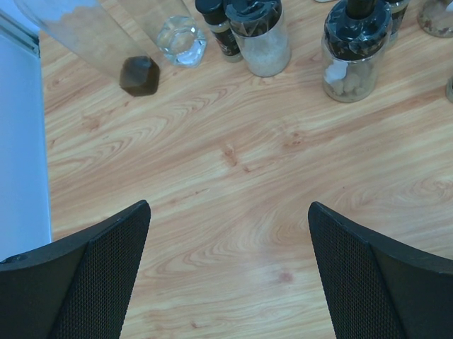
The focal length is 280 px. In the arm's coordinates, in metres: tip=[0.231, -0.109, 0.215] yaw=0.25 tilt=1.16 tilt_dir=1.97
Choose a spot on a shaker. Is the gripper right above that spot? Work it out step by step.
Shaker: at (257, 20)
Spot straight below the gripper: (283, 231)
Gap right in the image ≈ -0.003 m
Gap up in the image ≈ 0.209 m
Image right, in the arm's axes = (cos(yaw), sin(yaw)) = (cos(0.25), sin(0.25)) = (0.969, 0.247)
Image up, in the arm's axes = (-sin(yaw), cos(yaw)) = (-0.247, 0.969)
Move = gap right * image right + gap up * image up = -0.003 * (0.969, 0.247) + 0.209 * (-0.247, 0.969) = (-0.055, 0.202) m
Goal = tip + move = (0.231, -0.109) + (-0.055, 0.202) = (0.176, 0.093) m
Length of the move = sqrt((-0.055)^2 + 0.202^2) = 0.209 m
Lined up (within 0.02 m)? 0.209 >= 0.02, so no
